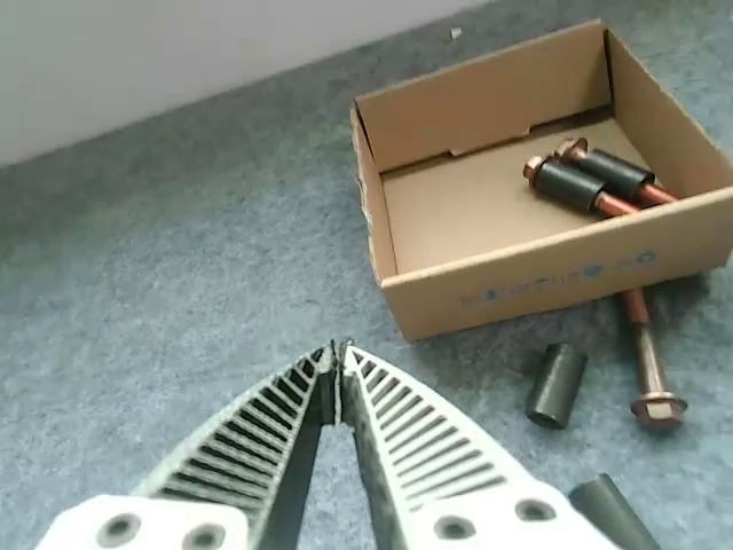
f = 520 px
Which of the spot at [335, 489] or the spot at [64, 120] is the shorter distance from the camera? Format: JSON
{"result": "spot at [335, 489]"}
Which of the spot at [603, 355] or the spot at [530, 213] is the shorter distance from the camera? Format: JSON
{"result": "spot at [603, 355]"}
What's the camera's distance to the spot at [236, 374] in cm? Format: JSON
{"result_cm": 29}
Roughly how far is the spot at [236, 374] from the spot at [64, 120] in the actual scene in cm? Format: JSON
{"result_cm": 36}
From where this photo was taken, how far away is the spot at [299, 297] in cm? Format: JSON
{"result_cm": 31}
So how far away from us is the spot at [158, 441] in this picture in cm? Format: JSON
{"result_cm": 28}
What is the direct line distance between the spot at [530, 213] and the spot at [603, 355] in cm? Format: JSON
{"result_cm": 9}
What distance separates the spot at [299, 297] from the spot at [335, 489] in cm? Format: JSON
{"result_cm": 12}
